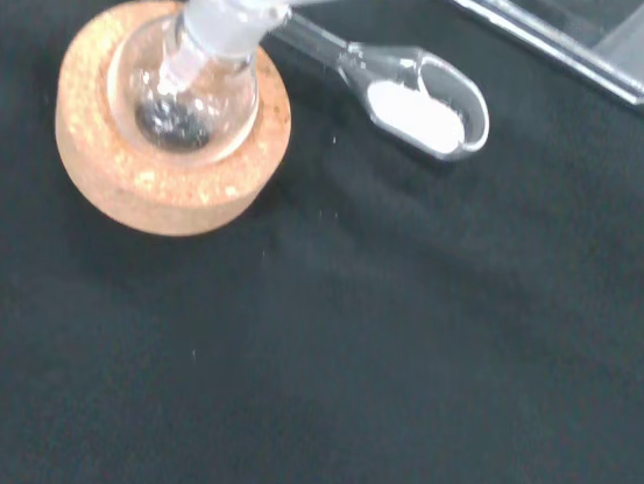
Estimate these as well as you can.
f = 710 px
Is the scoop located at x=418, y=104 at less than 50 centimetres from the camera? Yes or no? Yes.
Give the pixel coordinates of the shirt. Not in this picture.
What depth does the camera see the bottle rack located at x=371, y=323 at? Can't see any bottle rack.
